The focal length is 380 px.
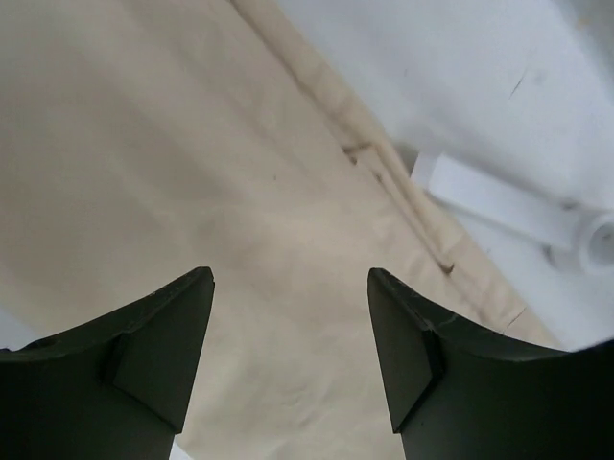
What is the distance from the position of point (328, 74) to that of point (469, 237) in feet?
0.543

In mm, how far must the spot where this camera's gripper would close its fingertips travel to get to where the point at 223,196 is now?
121

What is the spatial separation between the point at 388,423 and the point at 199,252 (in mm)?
205

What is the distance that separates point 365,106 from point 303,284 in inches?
5.24

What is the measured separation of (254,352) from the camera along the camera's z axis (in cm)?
26.9

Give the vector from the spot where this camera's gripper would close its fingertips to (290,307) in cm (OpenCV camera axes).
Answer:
(-0.8, 3.6, 12.2)

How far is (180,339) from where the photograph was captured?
0.112m

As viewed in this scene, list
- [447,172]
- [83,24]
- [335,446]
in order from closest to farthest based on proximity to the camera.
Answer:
[83,24] < [447,172] < [335,446]

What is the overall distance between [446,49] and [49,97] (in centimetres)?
26.5

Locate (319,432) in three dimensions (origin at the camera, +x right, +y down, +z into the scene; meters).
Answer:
(0.008, 0.154, 0.291)

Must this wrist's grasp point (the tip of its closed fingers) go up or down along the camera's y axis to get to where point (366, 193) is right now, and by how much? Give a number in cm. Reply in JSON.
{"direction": "up", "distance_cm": 4.7}

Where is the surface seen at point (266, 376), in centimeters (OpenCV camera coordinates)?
(-3.2, 10.3, 27.4)

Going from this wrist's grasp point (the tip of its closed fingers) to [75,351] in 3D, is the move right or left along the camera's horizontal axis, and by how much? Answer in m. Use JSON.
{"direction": "left", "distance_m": 0.037}

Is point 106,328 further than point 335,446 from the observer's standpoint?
No

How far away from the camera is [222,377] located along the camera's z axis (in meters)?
0.266

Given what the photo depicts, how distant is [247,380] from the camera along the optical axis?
0.271m

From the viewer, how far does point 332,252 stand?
27.3cm

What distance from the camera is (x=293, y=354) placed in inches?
10.88

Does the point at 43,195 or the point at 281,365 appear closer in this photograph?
the point at 43,195

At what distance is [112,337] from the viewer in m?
0.079

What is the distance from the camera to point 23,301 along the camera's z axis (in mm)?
231

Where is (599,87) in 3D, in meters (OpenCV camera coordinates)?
(0.240, -0.123, 0.308)

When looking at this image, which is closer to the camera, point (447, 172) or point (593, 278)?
point (447, 172)

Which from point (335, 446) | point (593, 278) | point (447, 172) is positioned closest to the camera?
point (447, 172)

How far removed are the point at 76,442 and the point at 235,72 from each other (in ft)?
0.742

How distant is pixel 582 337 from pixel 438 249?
179 mm

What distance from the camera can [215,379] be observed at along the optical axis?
0.266 meters
